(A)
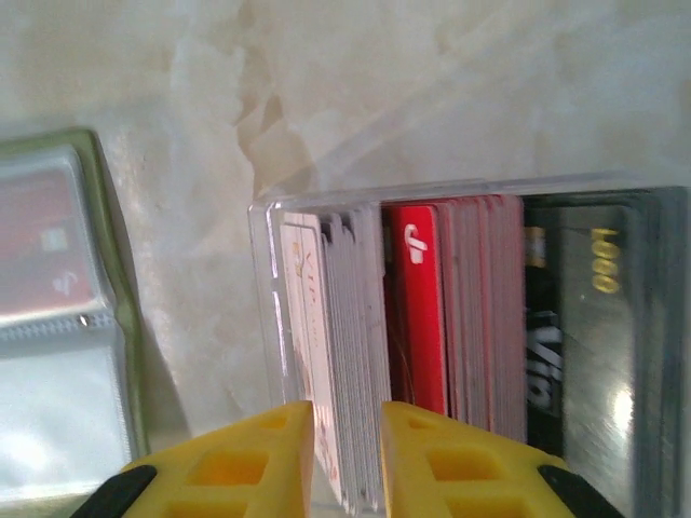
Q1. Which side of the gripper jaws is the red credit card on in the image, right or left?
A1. left

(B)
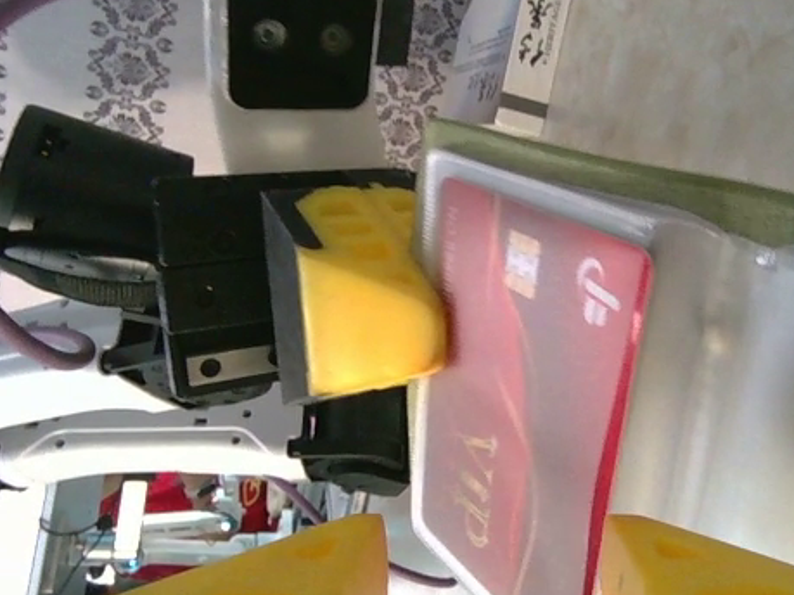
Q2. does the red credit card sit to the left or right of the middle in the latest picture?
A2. right

